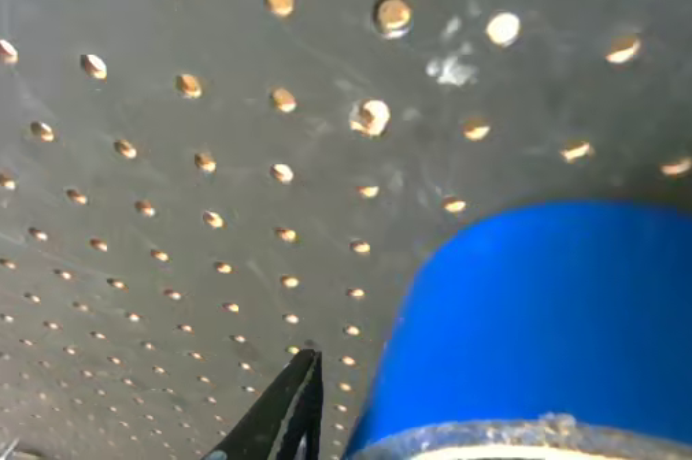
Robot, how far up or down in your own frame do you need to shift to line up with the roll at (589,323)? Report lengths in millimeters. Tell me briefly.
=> Roughly 30 mm up.
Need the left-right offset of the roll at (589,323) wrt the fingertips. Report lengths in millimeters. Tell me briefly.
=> It's 32 mm to the right.
